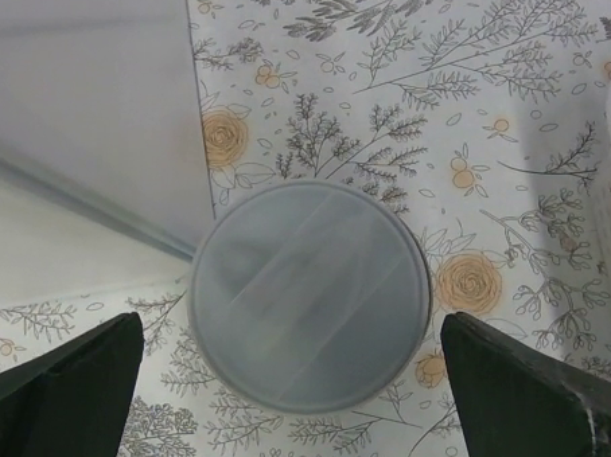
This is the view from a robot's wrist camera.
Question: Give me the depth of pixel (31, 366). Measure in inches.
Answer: I'd say 4.0 inches.

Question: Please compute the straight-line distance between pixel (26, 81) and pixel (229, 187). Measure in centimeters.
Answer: Approximately 21.3 centimeters.

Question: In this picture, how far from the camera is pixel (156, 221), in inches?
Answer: Looks like 8.1 inches.

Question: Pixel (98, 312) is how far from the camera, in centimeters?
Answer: 32.8 centimeters or so.

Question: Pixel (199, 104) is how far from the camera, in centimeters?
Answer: 34.9 centimeters, roughly.

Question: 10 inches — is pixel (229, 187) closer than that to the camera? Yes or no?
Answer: no

